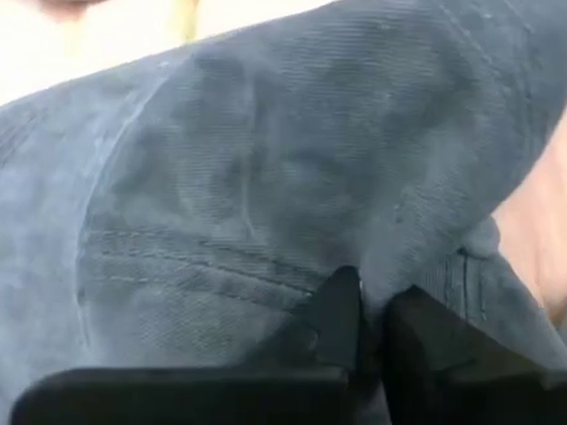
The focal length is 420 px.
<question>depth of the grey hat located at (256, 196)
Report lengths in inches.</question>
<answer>roughly 3.8 inches</answer>
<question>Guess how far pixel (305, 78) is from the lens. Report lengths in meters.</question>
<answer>roughly 0.095 meters</answer>
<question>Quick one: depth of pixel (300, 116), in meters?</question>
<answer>roughly 0.096 meters</answer>
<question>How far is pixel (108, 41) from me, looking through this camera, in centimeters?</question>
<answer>roughly 16.7 centimeters</answer>
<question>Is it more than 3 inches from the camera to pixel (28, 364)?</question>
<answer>yes</answer>
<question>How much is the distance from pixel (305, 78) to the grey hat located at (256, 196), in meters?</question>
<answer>roughly 0.029 meters</answer>
